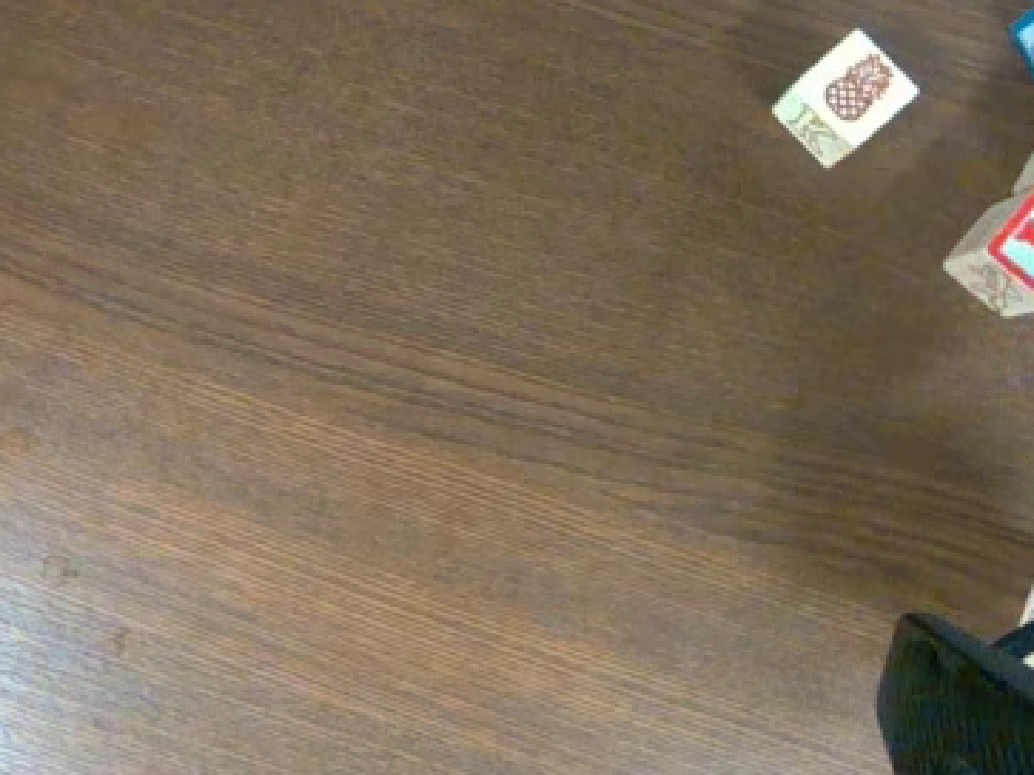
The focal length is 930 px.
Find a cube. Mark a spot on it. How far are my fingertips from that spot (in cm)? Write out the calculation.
Where the fingertips would meet: pixel (425, 671), depth ≈ 9.5 cm
Cube: pixel (853, 89), depth ≈ 31.1 cm
Ahead = object depth - fingertip depth = 31.1 - 9.5 = 21.6 cm
Right of the fingertips ≈ 14.2 cm
Down from the fingertips ≈ -12.0 cm
Straight-line distance = sqrt(ahead^2 + right^2 + down^2) = sqrt(21.6^2 + 14.2^2 + (-12.0)^2) = 28.5 cm
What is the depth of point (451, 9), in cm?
35.3
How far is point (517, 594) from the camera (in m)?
0.331
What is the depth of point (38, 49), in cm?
36.1
